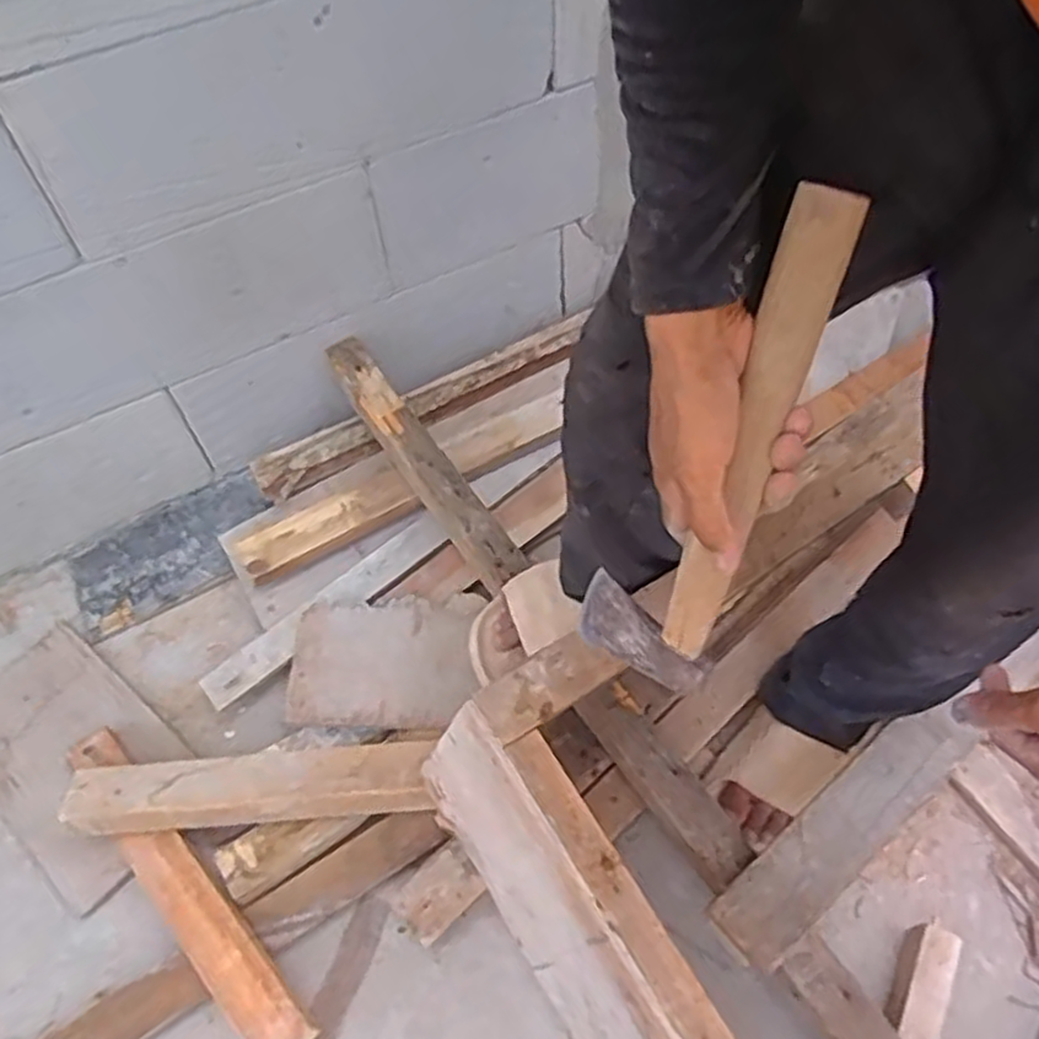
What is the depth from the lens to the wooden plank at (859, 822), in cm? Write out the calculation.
Edges: (954, 720), (732, 946)
Physical span across the view ~ 31.1 cm
Apparent span = sqrt((954 - 732)**2 + (946 - 720)**2) = 317 px
Focal length ~ 840 px
Depth = focal length * physical span / apparent span = 840 * 31.1 / 317 = 82.4 cm
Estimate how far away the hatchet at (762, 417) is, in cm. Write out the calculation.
Edges: (805, 183), (632, 668)
Physical span across the view ~ 30.0 cm
Apparent span = sqrt((805 - 632)**2 + (668 - 183)**2) = 515 px
Depth = focal length * physical span / apparent span = 840 * 30.0 / 515 = 48.9 cm
